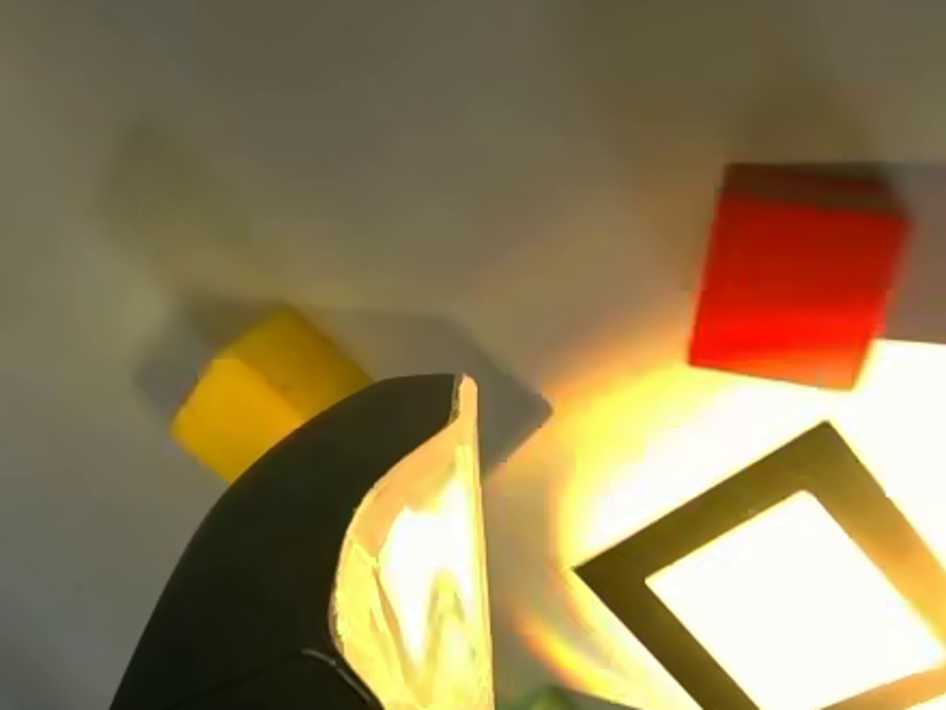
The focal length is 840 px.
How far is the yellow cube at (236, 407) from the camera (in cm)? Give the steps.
Actual size ≈ 5.7 cm
Opposite edges: (183, 445), (330, 341)
Size in pixels = √((330 - 183)² + (445 - 341)²) = 180 px
Distance = focal length × actual size / size in pixels = 840 × 5.7 / 180 = 26.6 cm
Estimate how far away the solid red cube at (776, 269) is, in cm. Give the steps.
Actual size ≈ 4.1 cm
Opposite edges: (708, 257), (890, 289)
Size in pixels = √((890 - 708)² + (289 - 257)²) = 185 px
Distance = focal length × actual size / size in pixels = 840 × 4.1 / 185 = 18.6 cm
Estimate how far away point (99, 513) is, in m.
0.347
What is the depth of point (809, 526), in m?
0.253
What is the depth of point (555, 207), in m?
0.230
